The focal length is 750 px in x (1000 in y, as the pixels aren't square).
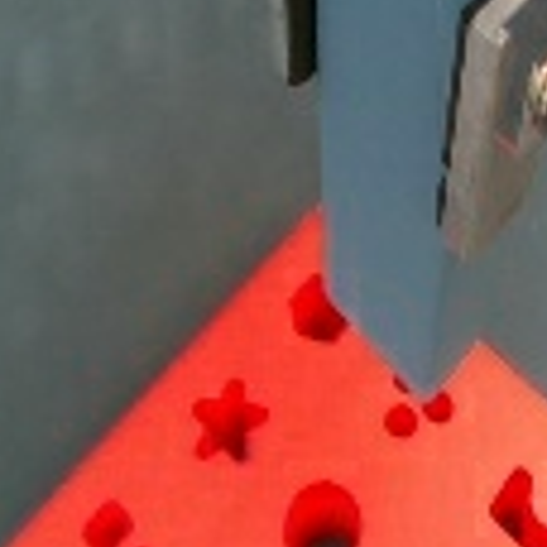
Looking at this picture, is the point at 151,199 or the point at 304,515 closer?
the point at 304,515

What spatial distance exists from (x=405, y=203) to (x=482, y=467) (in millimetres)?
236

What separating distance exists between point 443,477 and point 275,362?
10.0cm

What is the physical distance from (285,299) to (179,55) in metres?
0.125

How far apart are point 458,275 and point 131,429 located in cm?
27.0

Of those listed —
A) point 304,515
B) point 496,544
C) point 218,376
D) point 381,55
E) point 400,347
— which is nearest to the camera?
point 381,55

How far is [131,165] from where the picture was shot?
0.433m

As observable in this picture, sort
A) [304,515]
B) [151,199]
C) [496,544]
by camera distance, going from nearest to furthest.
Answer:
[496,544] → [304,515] → [151,199]

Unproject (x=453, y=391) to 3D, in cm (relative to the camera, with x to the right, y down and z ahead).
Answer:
(9.3, 4.5, 38.0)

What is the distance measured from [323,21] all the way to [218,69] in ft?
1.038

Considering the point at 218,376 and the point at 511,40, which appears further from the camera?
the point at 218,376

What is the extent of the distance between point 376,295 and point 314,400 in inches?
8.57

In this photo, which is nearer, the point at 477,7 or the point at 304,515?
the point at 477,7

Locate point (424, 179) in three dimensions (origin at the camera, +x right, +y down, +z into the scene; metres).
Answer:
(0.029, -0.013, 0.143)

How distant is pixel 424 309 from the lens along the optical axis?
0.531 ft

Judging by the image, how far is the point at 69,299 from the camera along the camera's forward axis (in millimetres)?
419

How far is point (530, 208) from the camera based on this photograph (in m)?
0.490

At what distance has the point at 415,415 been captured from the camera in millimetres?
381

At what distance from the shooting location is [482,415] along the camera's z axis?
37.2 cm

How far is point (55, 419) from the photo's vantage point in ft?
1.367

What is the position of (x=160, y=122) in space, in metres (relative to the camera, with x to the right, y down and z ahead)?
(-0.064, -0.065, 0.440)

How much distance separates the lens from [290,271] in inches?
16.88

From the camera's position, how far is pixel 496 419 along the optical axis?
14.56 inches
